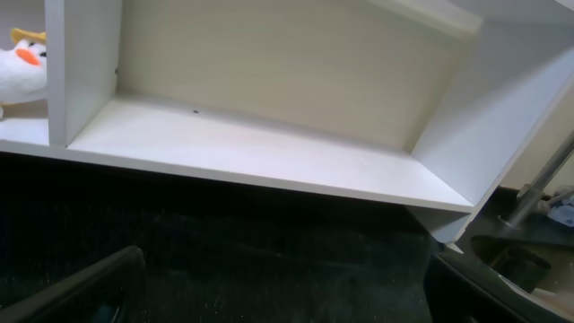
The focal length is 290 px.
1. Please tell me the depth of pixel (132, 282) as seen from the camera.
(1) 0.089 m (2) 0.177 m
(1)
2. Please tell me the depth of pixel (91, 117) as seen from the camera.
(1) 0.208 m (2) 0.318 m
(2)
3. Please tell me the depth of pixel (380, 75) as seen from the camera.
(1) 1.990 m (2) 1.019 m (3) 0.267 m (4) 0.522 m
(4)
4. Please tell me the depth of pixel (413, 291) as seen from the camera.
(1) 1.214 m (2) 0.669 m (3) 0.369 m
(3)
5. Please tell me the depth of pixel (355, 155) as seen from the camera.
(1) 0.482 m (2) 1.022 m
(1)
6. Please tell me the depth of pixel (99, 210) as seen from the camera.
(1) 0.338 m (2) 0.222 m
(1)
